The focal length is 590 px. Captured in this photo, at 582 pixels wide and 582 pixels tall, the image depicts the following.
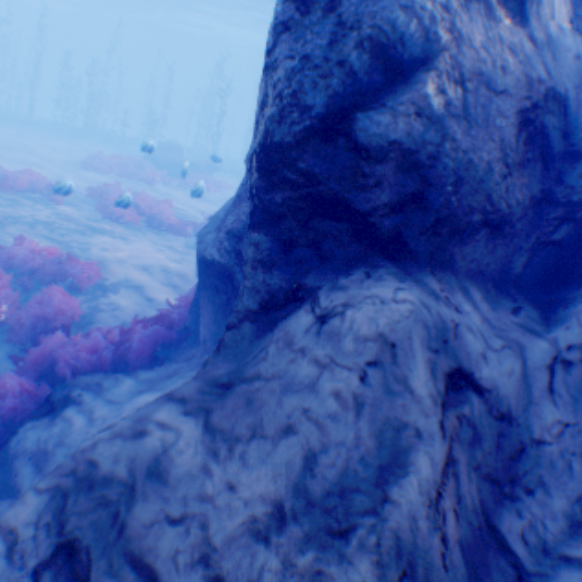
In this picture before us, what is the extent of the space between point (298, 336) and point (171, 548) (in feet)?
5.24

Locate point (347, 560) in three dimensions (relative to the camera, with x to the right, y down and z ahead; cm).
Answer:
(31, 148, 348)

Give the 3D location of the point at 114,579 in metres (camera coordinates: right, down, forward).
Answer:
(-1.10, 1.75, 3.79)

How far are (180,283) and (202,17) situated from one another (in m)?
50.8

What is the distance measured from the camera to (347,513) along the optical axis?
3.70 meters

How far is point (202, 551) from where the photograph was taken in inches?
149

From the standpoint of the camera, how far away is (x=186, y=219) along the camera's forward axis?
1860 cm

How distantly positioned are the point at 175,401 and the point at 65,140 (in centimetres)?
3617

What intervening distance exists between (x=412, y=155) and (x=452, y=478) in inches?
88.6

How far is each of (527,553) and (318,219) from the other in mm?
2746

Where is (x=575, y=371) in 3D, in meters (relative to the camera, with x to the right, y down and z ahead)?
(2.18, 0.59, 4.73)

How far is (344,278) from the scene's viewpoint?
464 centimetres

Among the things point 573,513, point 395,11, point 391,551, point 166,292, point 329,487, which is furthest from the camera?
point 166,292

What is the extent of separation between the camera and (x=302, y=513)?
379 cm

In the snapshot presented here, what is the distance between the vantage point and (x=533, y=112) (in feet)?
16.6

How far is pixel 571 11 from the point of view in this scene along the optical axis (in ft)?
22.2

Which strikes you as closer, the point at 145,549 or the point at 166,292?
the point at 145,549

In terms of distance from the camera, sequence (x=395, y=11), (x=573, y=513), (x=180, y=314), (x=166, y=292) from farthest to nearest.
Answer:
1. (x=166, y=292)
2. (x=180, y=314)
3. (x=573, y=513)
4. (x=395, y=11)

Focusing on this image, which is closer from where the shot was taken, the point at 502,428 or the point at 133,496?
the point at 133,496

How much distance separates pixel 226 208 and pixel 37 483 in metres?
5.21

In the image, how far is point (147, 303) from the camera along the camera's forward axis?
36.0 feet

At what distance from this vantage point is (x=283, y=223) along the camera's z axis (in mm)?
5048
